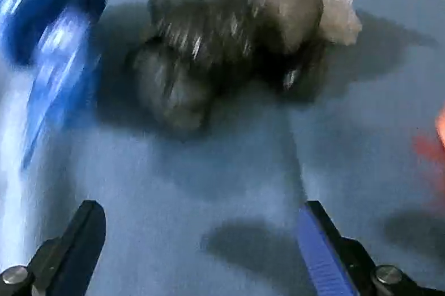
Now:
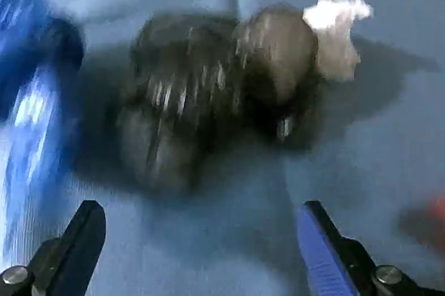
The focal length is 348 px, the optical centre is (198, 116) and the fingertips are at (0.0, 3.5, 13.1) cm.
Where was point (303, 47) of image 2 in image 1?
[309, 5]
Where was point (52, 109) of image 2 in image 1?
[77, 42]
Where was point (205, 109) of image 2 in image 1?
[218, 55]
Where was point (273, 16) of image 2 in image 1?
out of view
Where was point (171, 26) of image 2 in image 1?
out of view
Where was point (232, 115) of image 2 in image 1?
[243, 60]
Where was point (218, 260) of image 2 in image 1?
[227, 198]
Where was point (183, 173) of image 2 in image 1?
[196, 113]
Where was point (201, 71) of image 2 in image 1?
[216, 19]
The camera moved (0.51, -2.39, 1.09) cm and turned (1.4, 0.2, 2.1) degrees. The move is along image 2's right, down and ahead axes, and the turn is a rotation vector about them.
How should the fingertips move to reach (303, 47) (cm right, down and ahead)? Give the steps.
Same point in image 1: (309, 5)
Lens distortion: too large to triangulate
Estimated depth ≈ 17.2 cm
Right of the camera ≈ 5.4 cm
Down from the camera ≈ -3.5 cm
From the fingertips = (right, down, depth) - fingertips = (5.4, -3.5, 17.2) - (0.0, 3.5, 13.1) = (5.4, -7.0, 4.1) cm
Would the fingertips close on that exact spot? no
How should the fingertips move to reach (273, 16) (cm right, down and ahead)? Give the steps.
Same point in image 1: out of view, so can't triangulate
Estimated depth ≈ 17.1 cm
Right of the camera ≈ 3.9 cm
Down from the camera ≈ -5.2 cm
From the fingertips = (right, down, depth) - fingertips = (3.9, -5.2, 17.1) - (0.0, 3.5, 13.1) = (3.9, -8.7, 4.0) cm
Would the fingertips close on that exact spot? no
